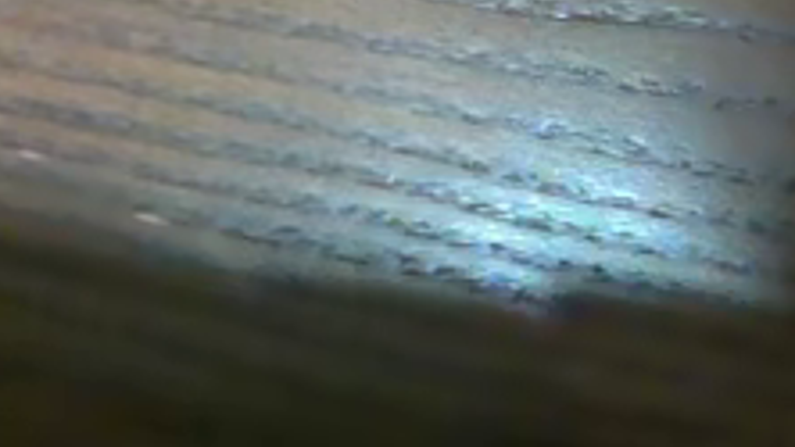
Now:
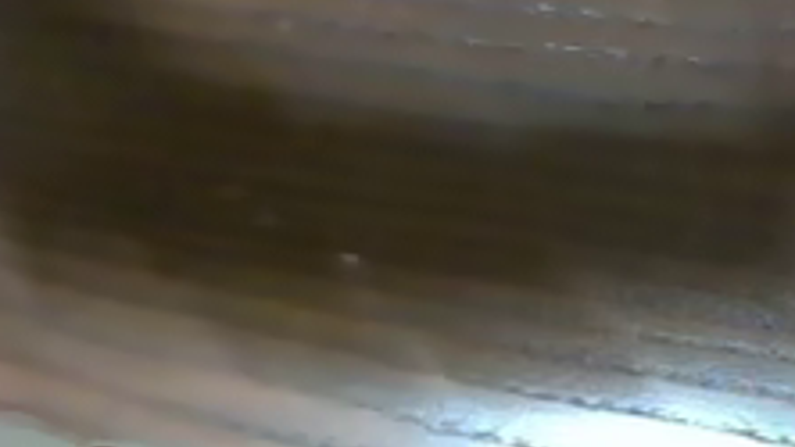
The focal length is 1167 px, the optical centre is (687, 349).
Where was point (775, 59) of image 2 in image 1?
out of view
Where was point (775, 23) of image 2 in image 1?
out of view
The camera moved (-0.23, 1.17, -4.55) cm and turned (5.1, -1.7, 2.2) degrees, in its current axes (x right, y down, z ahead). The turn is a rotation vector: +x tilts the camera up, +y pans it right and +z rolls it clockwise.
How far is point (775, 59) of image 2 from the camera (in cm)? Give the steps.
In image 1: out of view, so can't triangulate
Estimated depth ~ 13.8 cm
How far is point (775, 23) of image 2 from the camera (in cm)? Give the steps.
In image 1: out of view, so can't triangulate
Estimated depth ~ 13.7 cm
